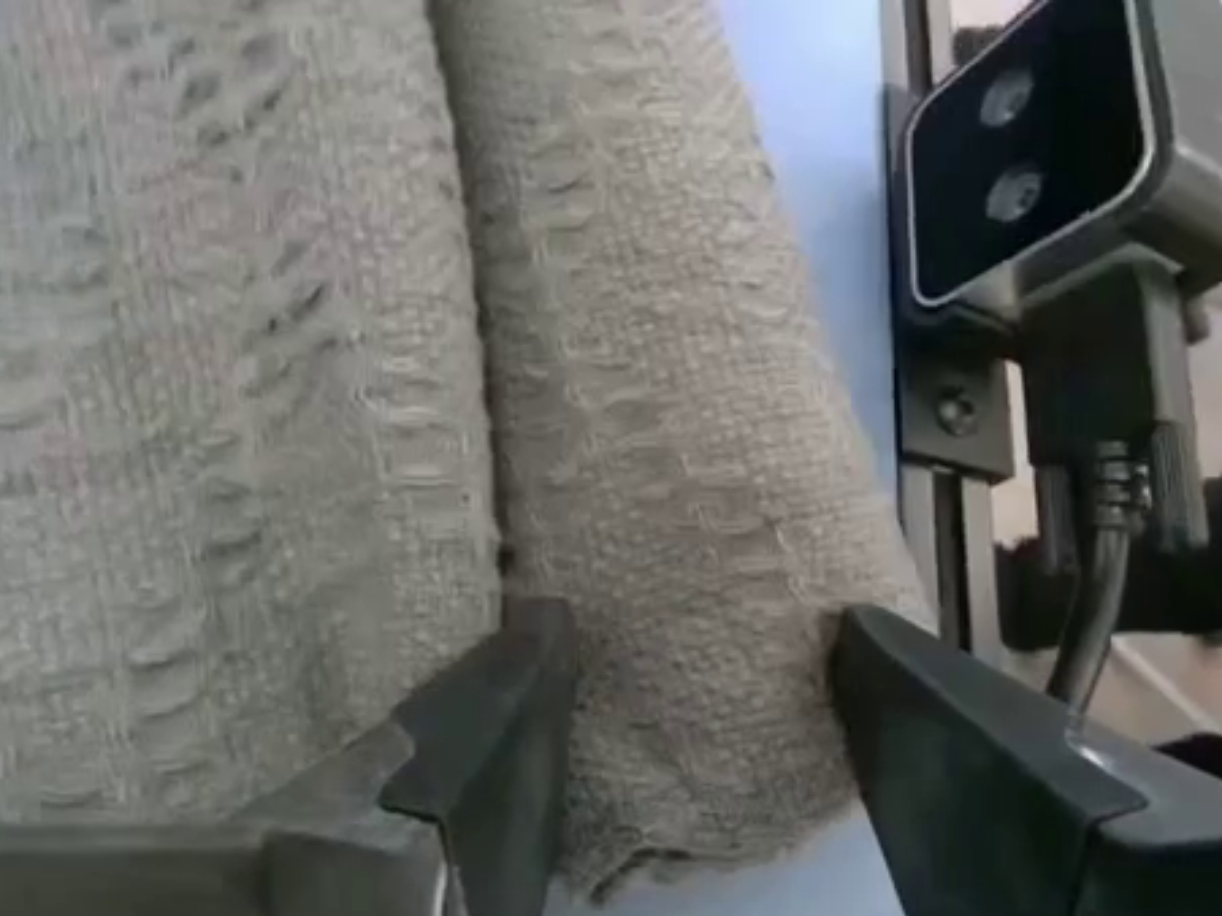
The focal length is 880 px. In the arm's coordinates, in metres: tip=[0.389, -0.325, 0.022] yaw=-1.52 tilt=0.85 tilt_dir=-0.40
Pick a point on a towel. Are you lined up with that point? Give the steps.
Towel: at (692, 733)
Where the gripper would land, going straight down: (701, 650)
Offset right in the image ≈ -0.002 m
Offset up in the image ≈ -0.011 m
Image right, in the arm's axes = (cos(yaw), sin(yaw)) = (cos(-1.52), sin(-1.52)) = (0.051, -0.999)
Image up, in the arm's axes = (-sin(yaw), cos(yaw)) = (0.999, 0.051)
Move = offset right × image right + offset up × image up = -0.002 × (0.051, -0.999) + (-0.011) × (0.999, 0.051) = (-0.011, 0.001) m
Goal = tip + move = (0.389, -0.325) + (-0.011, 0.001) = (0.378, -0.324) m
Length of the move = √((-0.011)² + 0.001²) = 0.011 m
Lined up (within 0.02 m)? 0.011 < 0.02, so yes
